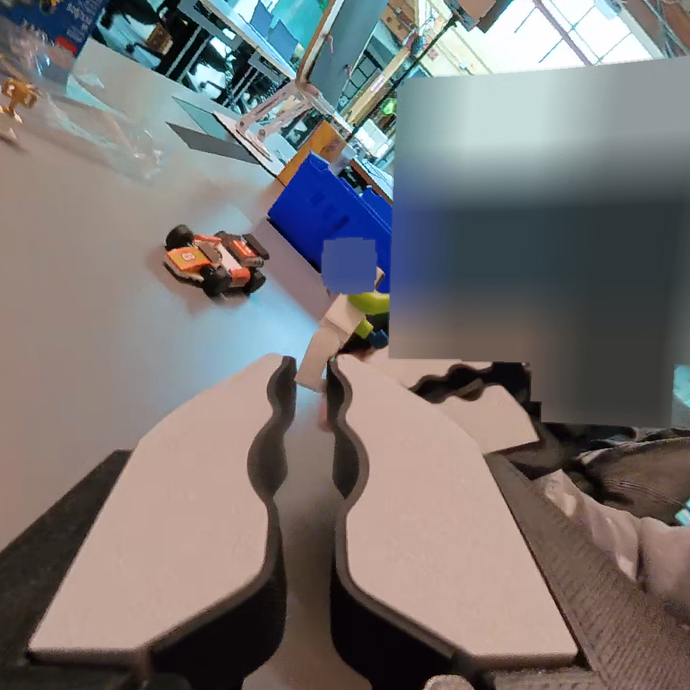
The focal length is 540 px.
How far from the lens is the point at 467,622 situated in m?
0.065

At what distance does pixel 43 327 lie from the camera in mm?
240

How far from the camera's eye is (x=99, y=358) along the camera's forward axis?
0.255 m

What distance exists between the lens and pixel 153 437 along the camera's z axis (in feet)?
0.308

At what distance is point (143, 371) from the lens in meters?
0.274

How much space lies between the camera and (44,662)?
0.056 meters
